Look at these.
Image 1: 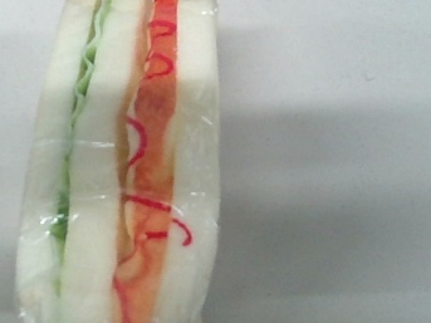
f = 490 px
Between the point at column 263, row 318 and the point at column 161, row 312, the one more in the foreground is the point at column 161, row 312.
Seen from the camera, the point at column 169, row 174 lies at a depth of 11.4 cm.
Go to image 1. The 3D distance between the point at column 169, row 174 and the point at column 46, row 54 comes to 15.1 cm.
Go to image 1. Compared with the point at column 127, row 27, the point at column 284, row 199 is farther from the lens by 13.6 cm.
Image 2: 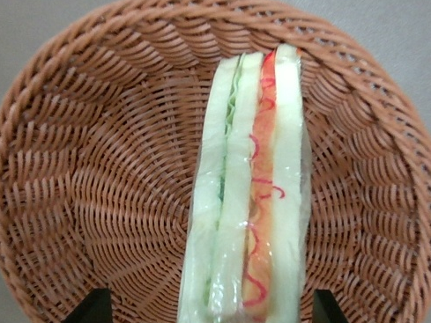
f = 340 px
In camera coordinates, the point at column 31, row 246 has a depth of 25.2 cm.
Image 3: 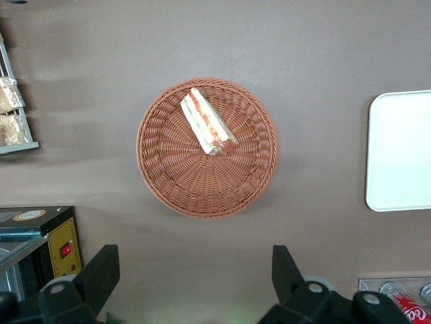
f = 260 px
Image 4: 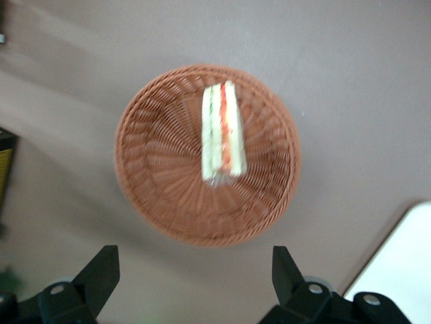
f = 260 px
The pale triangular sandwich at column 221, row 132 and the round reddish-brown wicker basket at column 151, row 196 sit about 19.3 cm from each other.
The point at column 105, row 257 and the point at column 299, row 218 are 40.5 cm apart.
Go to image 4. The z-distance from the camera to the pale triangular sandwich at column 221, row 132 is 34.3 cm.
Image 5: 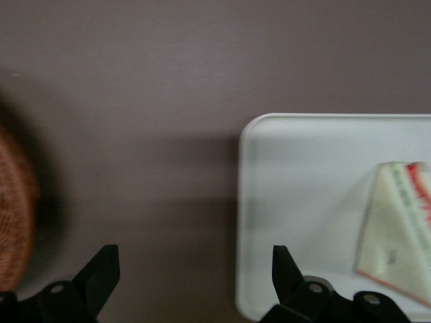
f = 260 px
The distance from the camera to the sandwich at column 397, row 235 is 29.5 cm.
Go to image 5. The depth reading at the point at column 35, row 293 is 33.4 cm.
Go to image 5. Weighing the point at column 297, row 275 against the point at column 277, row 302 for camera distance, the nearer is the point at column 297, row 275.
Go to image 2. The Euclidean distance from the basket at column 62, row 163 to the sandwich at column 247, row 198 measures 16.4 cm.
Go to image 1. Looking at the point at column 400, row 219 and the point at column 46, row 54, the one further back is the point at column 400, row 219.
